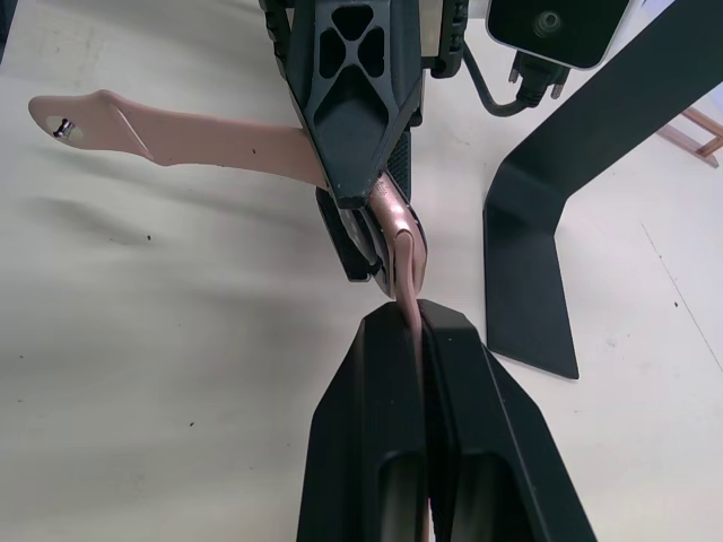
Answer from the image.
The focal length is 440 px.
Please identify which of point (412, 322) and point (280, 316) is nearest the camera.
point (412, 322)
Please identify which of point (381, 209) and point (524, 442) is nearest the camera.
point (524, 442)
Please identify which of point (83, 286) and point (661, 41) is nearest the camera.
point (83, 286)
Taking 40 cm as the threshold, is point (676, 288) beyond it from the camera? (yes/no)
no
How long would a straight line from point (412, 322) to point (661, 41) be? Roughly is fine.
19 cm
